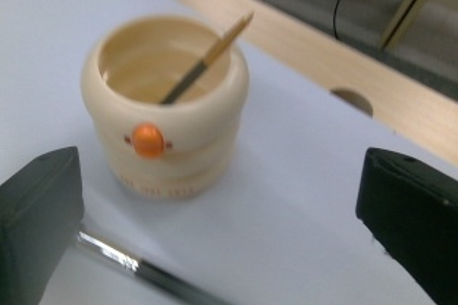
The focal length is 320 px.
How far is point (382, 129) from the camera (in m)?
0.284
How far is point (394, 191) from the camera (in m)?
0.078
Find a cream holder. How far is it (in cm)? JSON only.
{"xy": [168, 159], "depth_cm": 19.2}
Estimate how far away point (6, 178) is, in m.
0.251
